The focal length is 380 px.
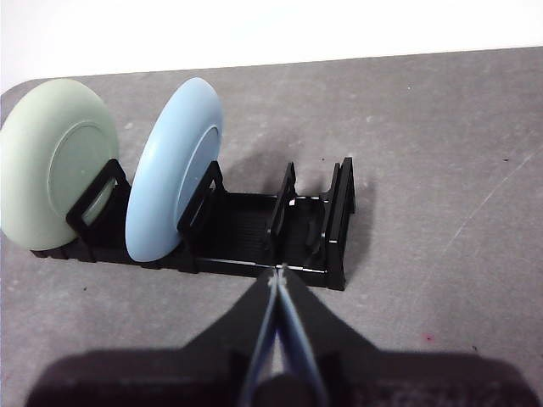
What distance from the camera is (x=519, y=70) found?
601 mm

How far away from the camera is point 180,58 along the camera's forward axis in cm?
81.9

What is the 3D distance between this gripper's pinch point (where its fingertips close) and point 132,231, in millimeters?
236

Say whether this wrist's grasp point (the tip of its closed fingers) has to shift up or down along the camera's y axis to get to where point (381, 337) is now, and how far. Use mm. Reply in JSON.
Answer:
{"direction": "down", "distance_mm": 98}

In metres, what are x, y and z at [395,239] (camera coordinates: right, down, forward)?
(0.130, 0.041, 0.425)

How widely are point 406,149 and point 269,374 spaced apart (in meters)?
0.468

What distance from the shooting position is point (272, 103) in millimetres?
672

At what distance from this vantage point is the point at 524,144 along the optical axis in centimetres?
48.9

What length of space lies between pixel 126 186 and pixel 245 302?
47.7 centimetres

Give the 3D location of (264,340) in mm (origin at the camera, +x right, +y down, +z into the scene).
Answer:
(-3, 34, 93)

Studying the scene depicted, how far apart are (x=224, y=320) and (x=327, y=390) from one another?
0.033 m

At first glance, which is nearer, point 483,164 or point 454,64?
point 483,164

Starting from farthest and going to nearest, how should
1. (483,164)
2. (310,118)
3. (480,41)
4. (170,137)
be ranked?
(480,41) > (310,118) > (483,164) > (170,137)

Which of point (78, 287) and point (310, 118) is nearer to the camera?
point (78, 287)

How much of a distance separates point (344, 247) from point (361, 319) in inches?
3.12

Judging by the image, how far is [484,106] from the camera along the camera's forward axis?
557mm

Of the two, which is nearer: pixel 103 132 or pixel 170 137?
pixel 170 137

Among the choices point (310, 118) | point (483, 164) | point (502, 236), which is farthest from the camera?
point (310, 118)

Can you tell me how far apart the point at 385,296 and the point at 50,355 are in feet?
1.149

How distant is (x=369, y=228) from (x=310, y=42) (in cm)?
44.9

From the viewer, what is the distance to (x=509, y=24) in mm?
636

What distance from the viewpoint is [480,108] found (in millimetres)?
555

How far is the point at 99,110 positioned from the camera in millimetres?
450

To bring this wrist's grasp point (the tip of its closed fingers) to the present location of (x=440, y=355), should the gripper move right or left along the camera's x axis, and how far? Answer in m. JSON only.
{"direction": "right", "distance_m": 0.025}

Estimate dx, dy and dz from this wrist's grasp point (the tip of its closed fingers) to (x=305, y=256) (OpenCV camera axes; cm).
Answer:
(3.0, 3.3, 28.0)

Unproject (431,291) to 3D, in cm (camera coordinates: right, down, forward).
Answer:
(15.0, 8.7, 37.5)

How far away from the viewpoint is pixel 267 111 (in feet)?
2.158
